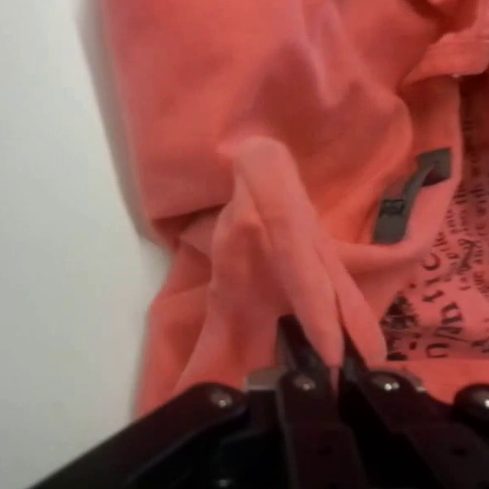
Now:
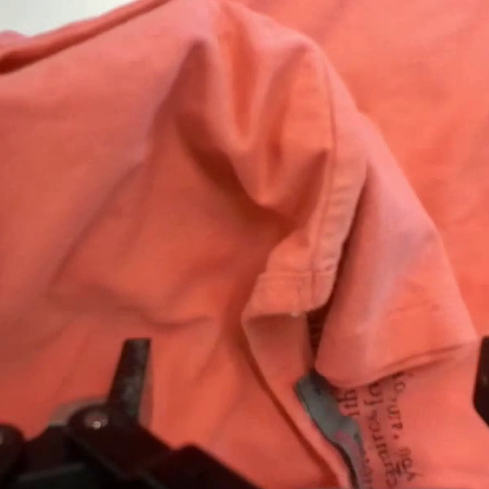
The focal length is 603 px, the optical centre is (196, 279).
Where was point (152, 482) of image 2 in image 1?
on the gripper
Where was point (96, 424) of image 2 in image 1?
on the gripper
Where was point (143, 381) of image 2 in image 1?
on the gripper
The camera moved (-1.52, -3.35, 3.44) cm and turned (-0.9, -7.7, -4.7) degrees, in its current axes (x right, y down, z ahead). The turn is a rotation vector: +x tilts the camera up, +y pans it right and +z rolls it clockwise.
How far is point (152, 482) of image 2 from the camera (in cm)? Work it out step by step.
Match in image 1: it moves with the camera, so can't triangulate
Estimated depth ~ 9.0 cm
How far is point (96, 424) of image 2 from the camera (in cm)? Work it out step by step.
Match in image 1: it moves with the camera, so can't triangulate
Estimated depth ~ 11.3 cm
